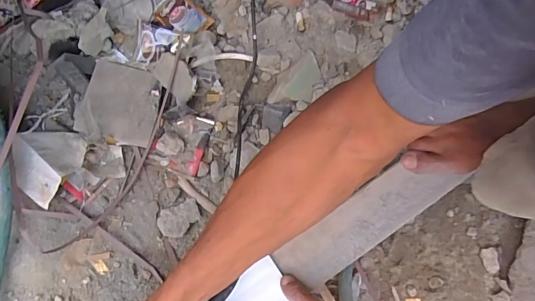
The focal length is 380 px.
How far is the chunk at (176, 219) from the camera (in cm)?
61.4
